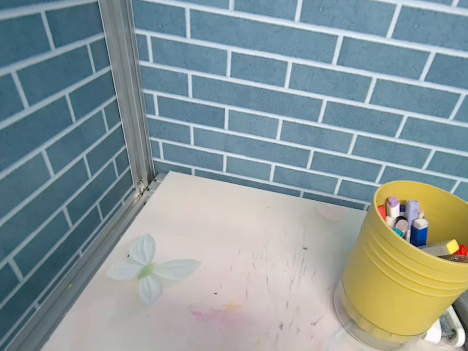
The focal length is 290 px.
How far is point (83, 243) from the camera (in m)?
0.45
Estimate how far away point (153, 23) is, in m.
0.41
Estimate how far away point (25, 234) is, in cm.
35.2
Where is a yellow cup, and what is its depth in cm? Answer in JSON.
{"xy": [400, 284], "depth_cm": 26.6}
